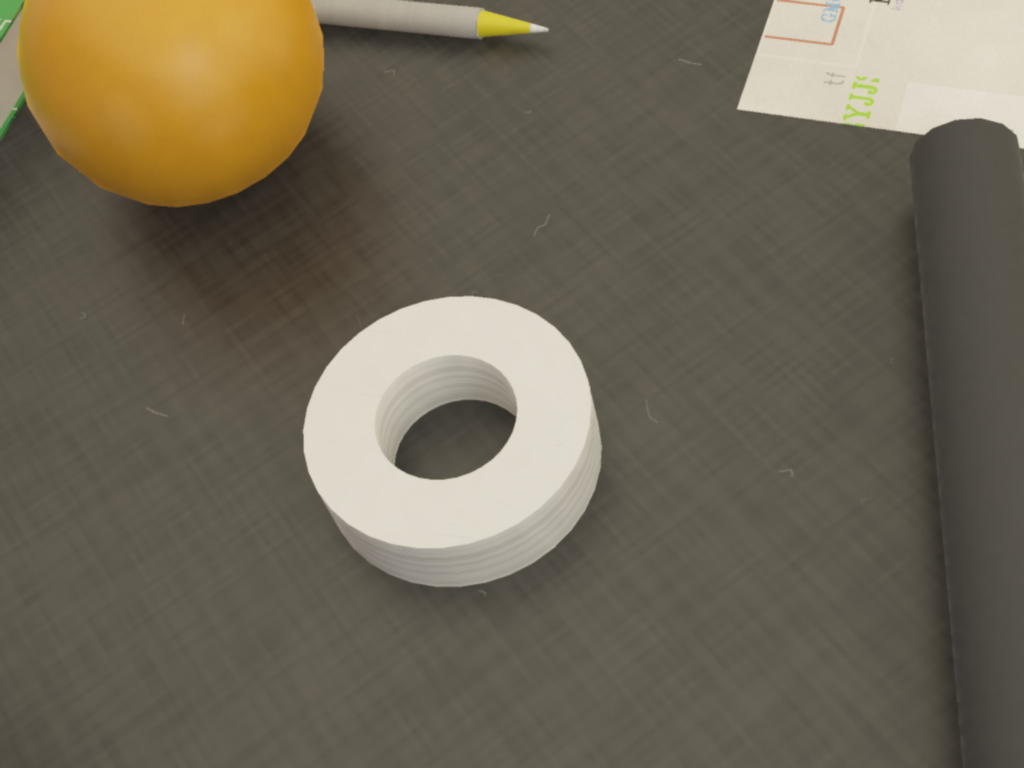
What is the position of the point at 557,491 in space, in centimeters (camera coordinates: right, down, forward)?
(1.0, 2.3, 31.7)

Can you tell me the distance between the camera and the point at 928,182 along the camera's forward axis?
34.1cm

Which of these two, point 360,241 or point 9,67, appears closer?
point 360,241

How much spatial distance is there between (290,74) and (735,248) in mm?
116

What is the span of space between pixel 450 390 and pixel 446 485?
0.119 ft

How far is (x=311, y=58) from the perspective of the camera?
375mm

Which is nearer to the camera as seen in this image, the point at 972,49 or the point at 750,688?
the point at 750,688

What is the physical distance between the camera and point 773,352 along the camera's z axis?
0.348 metres

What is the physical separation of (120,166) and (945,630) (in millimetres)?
217

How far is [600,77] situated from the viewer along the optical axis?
1.324ft

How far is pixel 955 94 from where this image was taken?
380 mm

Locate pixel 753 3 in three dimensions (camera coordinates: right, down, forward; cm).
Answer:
(6.5, -10.3, 40.9)

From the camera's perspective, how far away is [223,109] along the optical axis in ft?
1.170

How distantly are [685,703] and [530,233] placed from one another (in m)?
0.129

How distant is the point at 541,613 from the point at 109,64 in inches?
6.29

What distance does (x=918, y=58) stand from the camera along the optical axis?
38.8cm

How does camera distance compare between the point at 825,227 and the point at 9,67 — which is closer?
the point at 825,227

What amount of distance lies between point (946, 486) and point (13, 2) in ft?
0.955

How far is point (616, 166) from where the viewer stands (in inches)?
15.20

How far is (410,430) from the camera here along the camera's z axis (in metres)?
0.353

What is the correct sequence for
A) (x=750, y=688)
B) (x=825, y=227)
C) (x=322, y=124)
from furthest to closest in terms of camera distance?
(x=322, y=124)
(x=825, y=227)
(x=750, y=688)

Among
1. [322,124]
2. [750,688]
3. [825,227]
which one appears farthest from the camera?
[322,124]

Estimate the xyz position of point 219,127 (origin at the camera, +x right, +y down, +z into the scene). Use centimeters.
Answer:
(-6.9, -6.1, 35.9)
